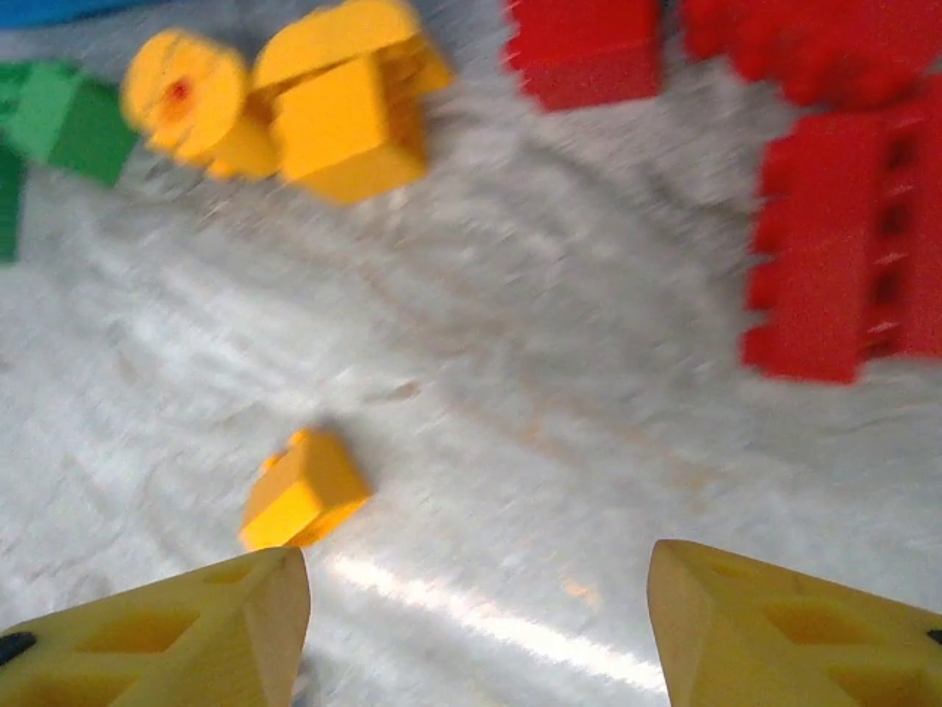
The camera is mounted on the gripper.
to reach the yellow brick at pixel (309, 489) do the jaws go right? no
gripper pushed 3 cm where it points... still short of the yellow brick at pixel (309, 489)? yes
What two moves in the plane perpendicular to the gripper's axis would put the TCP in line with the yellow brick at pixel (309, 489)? left: 5.3 cm / down: 4.6 cm
